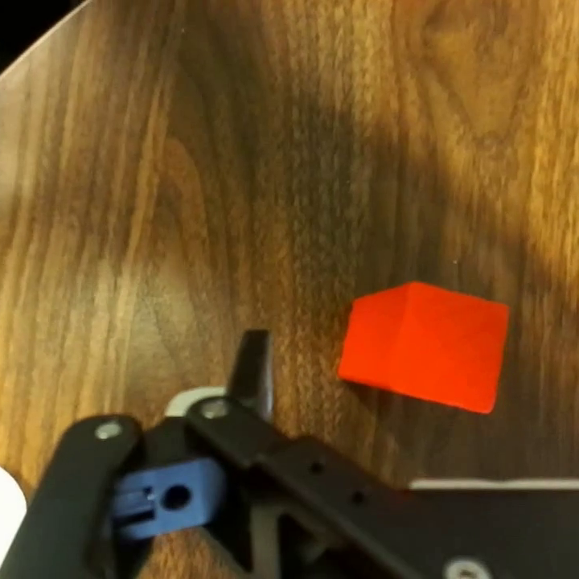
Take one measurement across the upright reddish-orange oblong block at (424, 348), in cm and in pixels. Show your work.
Actual size ≈ 3.0 cm
Edges: (412, 397), (440, 287)
Size in pixels = sqrt((440 - 412)^2 + (397 - 287)^2) = 114 px
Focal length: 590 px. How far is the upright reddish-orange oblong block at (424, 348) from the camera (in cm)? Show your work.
Distance from the camera = focal length * actual size / size in pixels = 590 * 3.0 / 114 = 15.5 cm
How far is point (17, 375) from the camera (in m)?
0.189
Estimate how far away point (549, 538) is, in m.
0.086
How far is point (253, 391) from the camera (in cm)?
12.7
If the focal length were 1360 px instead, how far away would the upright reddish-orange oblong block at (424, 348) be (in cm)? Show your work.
Distance from the camera = focal length * actual size / size in pixels = 1360 * 3.0 / 114 = 35.8 cm
